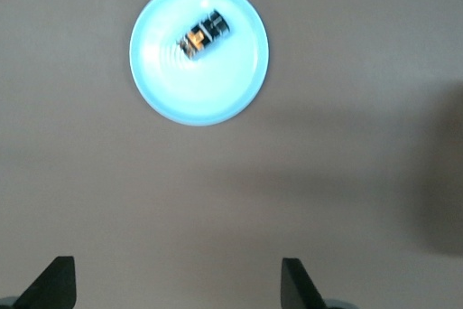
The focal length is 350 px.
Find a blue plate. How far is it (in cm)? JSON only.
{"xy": [202, 90], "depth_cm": 48.9}
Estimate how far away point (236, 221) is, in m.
0.53
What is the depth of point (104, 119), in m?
0.51
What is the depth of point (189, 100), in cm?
49.1
